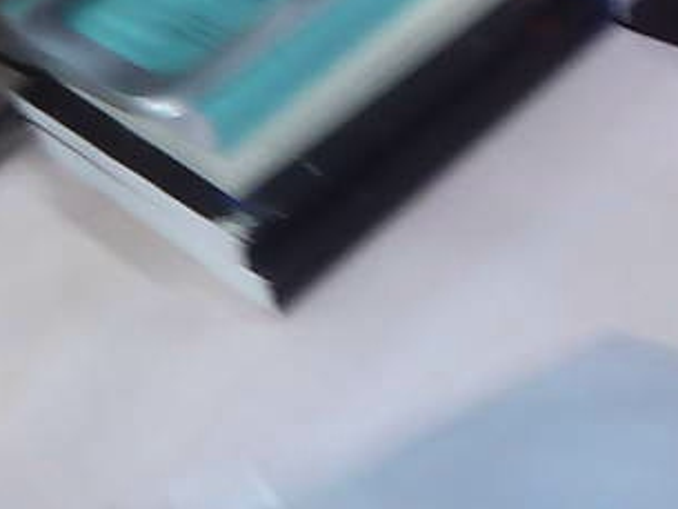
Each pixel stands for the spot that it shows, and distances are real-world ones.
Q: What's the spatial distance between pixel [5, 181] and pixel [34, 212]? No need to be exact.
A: 0.04 m
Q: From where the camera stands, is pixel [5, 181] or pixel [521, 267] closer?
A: Pixel [521, 267]
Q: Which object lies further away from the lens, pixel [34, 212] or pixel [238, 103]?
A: Pixel [34, 212]
